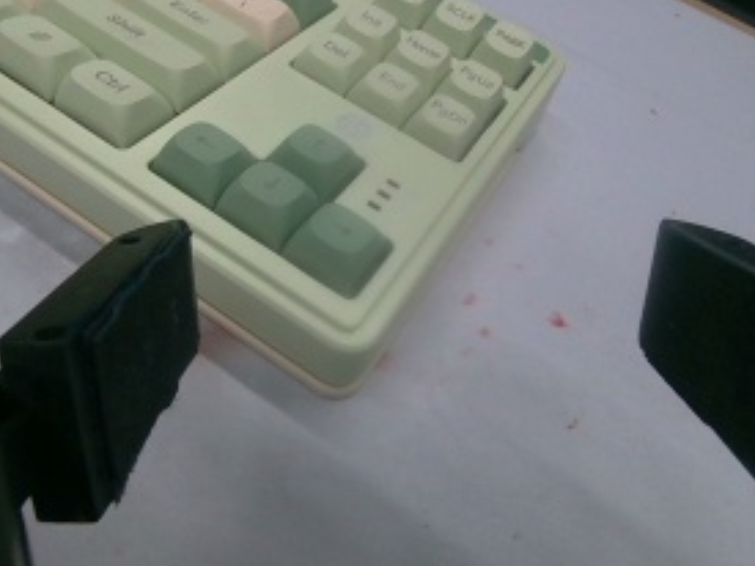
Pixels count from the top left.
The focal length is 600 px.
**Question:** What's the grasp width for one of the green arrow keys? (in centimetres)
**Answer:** Approximately 1.7cm.

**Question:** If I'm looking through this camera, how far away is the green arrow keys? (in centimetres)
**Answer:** Looks like 13.4cm.

